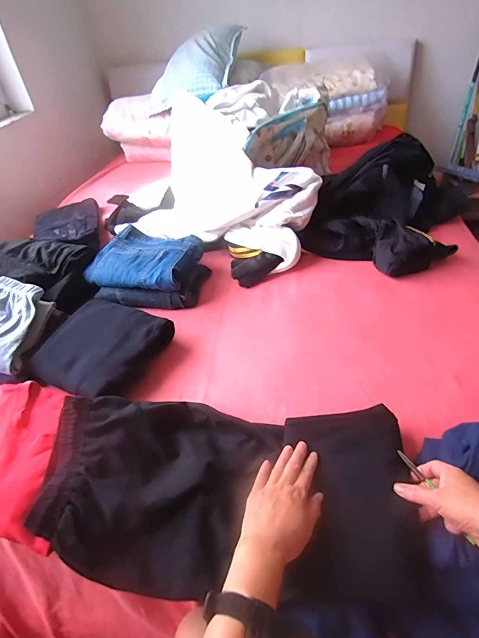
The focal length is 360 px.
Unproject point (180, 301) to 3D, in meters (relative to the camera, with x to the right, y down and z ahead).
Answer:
(-0.136, -0.041, 0.836)

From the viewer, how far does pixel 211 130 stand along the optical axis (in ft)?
3.698

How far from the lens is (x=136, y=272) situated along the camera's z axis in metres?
0.815

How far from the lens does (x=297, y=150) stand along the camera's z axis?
1.182 meters

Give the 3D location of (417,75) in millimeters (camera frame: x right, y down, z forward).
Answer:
(858, -1179, 1754)

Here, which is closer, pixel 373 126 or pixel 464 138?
pixel 373 126

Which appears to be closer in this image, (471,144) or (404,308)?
(404,308)

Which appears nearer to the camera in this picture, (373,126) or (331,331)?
(331,331)

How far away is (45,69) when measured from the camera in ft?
4.757

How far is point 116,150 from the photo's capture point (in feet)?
5.528

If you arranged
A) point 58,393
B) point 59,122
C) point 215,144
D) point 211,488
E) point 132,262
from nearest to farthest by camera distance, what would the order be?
point 211,488, point 58,393, point 132,262, point 215,144, point 59,122

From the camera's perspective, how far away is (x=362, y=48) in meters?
1.842

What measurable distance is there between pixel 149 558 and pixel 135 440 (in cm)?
15.2

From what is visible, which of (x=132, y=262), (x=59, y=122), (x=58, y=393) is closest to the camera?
(x=58, y=393)

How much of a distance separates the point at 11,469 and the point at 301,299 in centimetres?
62.3

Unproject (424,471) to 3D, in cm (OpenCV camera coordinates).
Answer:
(25.3, 20.8, 49.6)

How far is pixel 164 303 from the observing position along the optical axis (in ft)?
2.767

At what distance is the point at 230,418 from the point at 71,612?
0.419 m

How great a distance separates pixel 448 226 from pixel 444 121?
3.814 feet

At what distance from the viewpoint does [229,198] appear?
3.360 ft

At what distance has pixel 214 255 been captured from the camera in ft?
3.295

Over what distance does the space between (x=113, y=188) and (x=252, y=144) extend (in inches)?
23.64

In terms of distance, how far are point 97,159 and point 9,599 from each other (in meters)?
1.589
